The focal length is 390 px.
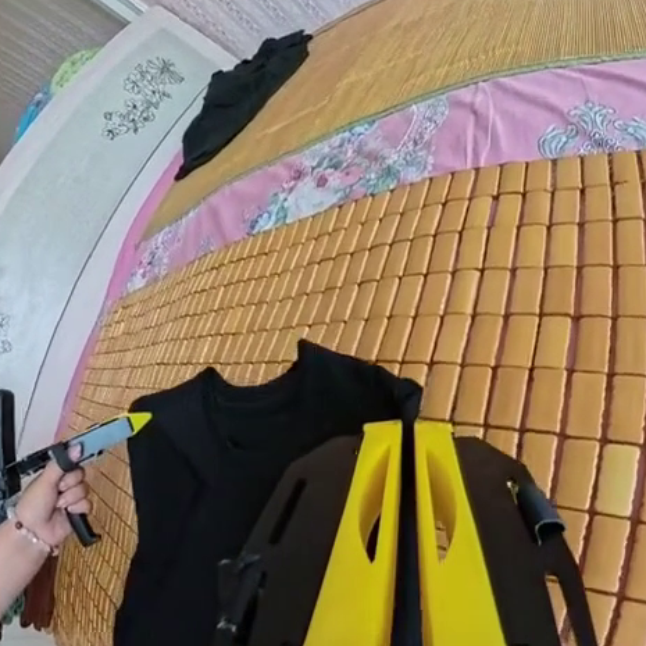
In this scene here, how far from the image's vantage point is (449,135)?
394 mm

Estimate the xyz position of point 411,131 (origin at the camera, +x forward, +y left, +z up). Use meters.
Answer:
(0.446, -0.097, 0.237)

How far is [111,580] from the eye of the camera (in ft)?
1.450

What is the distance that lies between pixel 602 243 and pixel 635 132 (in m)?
0.134

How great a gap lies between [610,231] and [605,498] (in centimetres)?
18.1

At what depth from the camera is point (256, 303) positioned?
1.542ft

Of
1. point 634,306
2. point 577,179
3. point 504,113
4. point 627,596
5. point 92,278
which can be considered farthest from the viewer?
point 92,278

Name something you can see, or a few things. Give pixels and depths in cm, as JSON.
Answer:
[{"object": "pink flowered sheet", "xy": [595, 117], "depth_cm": 28.0}]

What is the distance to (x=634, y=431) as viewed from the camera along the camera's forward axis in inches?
6.11

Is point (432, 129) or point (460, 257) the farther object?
point (432, 129)

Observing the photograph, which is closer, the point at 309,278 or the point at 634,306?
the point at 634,306

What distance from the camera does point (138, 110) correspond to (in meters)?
1.213

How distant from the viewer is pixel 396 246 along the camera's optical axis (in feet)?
1.150

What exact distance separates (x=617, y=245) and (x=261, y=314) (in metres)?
0.356

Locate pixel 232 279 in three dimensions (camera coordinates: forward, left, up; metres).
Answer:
(0.546, 0.126, 0.062)

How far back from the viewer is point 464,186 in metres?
0.335

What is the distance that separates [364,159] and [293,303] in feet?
0.699

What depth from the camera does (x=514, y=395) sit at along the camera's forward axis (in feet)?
0.699
